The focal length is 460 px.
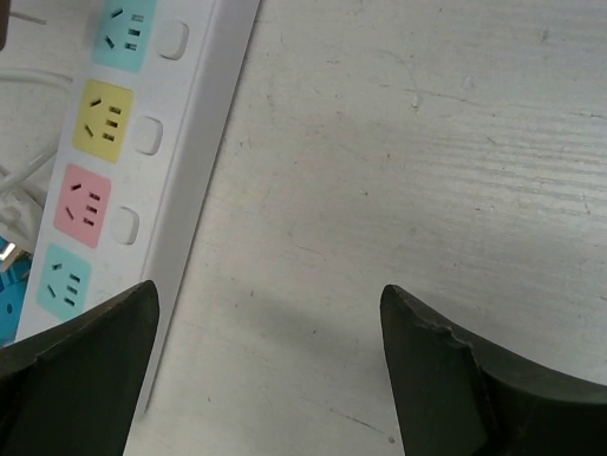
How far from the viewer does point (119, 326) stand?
116 millimetres

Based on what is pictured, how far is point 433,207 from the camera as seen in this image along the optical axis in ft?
0.583

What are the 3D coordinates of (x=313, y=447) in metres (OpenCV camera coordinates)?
(0.004, 0.095, 0.197)

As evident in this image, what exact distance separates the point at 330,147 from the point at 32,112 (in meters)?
0.205

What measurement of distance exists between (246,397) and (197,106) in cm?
13.3

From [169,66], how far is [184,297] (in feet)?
0.355

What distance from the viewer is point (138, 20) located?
205 mm

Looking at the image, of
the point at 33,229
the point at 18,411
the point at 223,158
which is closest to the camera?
the point at 18,411

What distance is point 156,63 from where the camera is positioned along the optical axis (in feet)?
0.658

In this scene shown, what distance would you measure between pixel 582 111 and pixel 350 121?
82 mm

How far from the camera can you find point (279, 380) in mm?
205

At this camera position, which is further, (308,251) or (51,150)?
(51,150)

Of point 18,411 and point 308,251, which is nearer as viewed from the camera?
point 18,411

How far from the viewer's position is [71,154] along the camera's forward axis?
22.4cm

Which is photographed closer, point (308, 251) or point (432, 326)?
point (432, 326)

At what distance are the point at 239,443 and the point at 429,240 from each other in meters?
0.129

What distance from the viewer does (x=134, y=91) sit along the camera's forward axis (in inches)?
8.10

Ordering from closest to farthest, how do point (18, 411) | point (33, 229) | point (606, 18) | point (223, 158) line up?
point (18, 411) → point (606, 18) → point (223, 158) → point (33, 229)

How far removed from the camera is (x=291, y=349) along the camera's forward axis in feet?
0.665

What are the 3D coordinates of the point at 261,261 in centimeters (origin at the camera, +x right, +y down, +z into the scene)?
(-1.9, 1.5, 21.0)

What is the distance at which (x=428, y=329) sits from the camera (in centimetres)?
10.4

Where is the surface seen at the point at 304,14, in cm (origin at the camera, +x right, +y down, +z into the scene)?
(0.0, -9.3, 20.3)

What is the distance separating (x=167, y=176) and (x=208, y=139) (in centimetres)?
2.6
